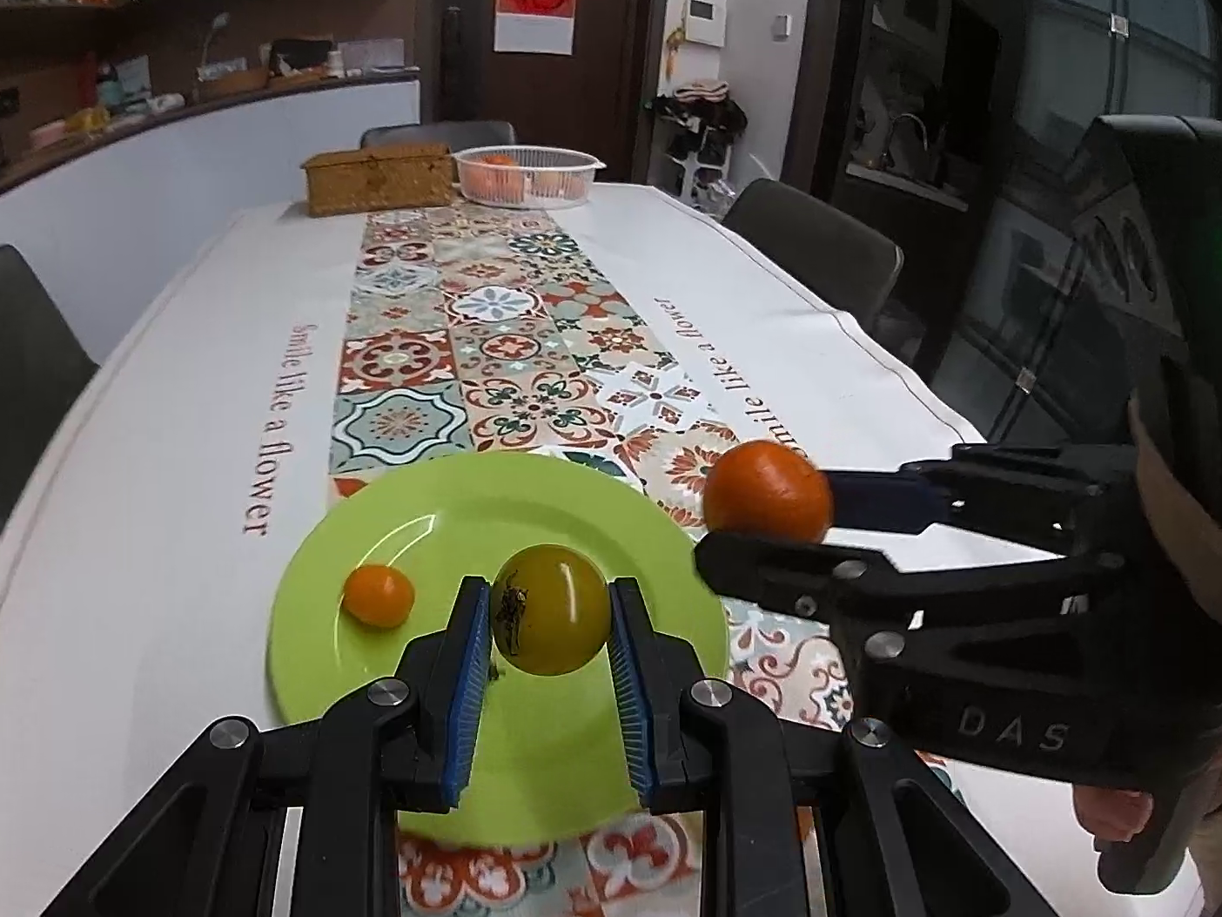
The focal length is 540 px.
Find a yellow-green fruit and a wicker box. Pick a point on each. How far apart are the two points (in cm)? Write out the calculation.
Yellow-green fruit: pixel (552, 613), depth ≈ 10.2 cm
Wicker box: pixel (406, 173), depth ≈ 78.1 cm
Gap across the image ≈ 55.4 cm
Depth gap = 78.1 - 10.2 = 67.9 cm
Distance = √(gap across the image² + depth gap²) = √(55.4² + 67.9²) = 87.6 cm
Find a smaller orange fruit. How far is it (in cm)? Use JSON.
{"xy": [378, 594], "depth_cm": 23.3}
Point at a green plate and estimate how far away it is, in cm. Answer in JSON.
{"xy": [450, 519], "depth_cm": 29.6}
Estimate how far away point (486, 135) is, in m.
1.044
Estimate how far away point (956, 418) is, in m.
0.434
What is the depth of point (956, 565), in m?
0.295
